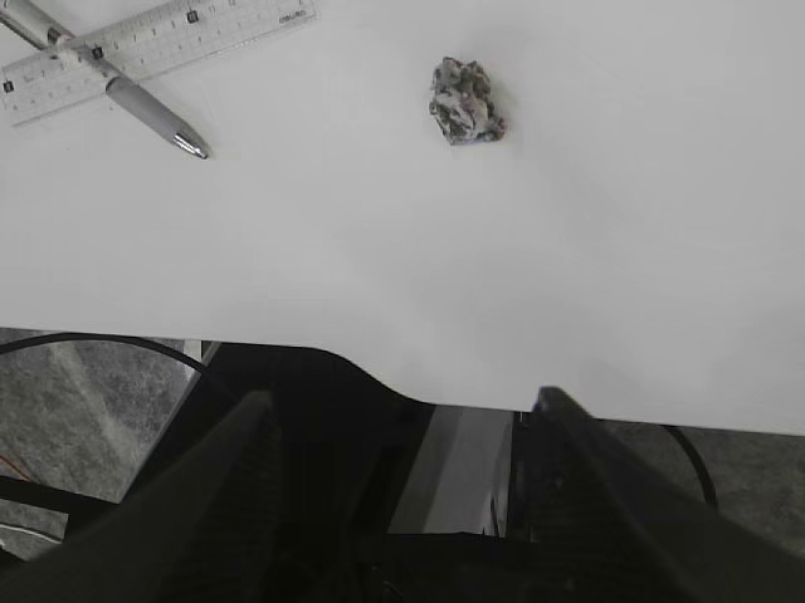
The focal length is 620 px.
### Operator here: in the gripper camera, should I jog up or down to aim at the ruler?
a: up
b: down
a: up

### Project the fingertip-to-paper wad vector onto the approach axis: how long is it?
a: 0.149 m
b: 0.069 m
c: 0.032 m
d: 0.015 m
a: 0.149 m

### How far in front of the tool tip does the ruler sit along the gripper's axis, ignoring sideways offset?
a: 0.213 m
b: 0.136 m
c: 0.335 m
a: 0.213 m

### teleop check: sideways distance from claw to the paper wad?
a: 0.030 m left
b: 0.030 m right
b: 0.030 m right

### Need the left-right offset of the ruler wrt the fingertips.
a: 0.111 m right
b: 0.111 m left
b: 0.111 m left

